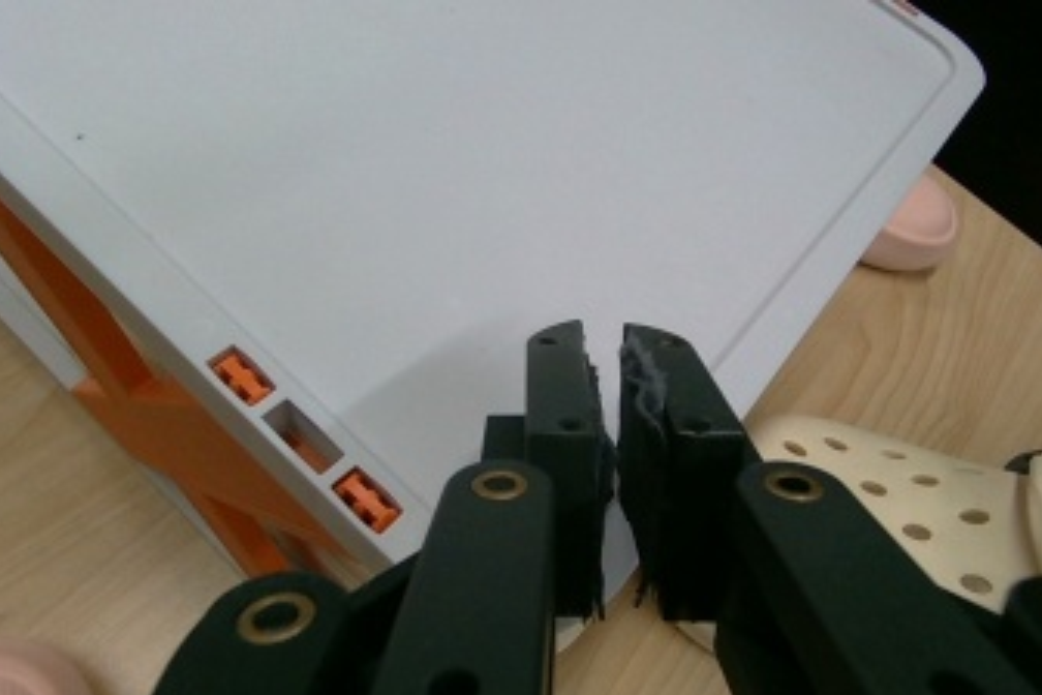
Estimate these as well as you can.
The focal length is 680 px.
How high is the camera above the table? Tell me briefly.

The camera is at 26.5 centimeters.

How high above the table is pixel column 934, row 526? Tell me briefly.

It's 7.1 centimeters up.

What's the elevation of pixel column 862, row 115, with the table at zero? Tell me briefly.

Its height is 17.0 centimeters.

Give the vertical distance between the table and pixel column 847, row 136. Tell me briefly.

It's 17.0 centimeters up.

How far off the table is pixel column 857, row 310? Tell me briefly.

It's 0.0 centimeters up.

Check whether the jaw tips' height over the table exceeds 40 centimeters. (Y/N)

N.

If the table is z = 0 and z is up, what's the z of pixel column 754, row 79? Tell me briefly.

Its height is 17.0 centimeters.

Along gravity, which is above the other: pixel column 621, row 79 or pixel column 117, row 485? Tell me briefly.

Pixel column 621, row 79 is higher.

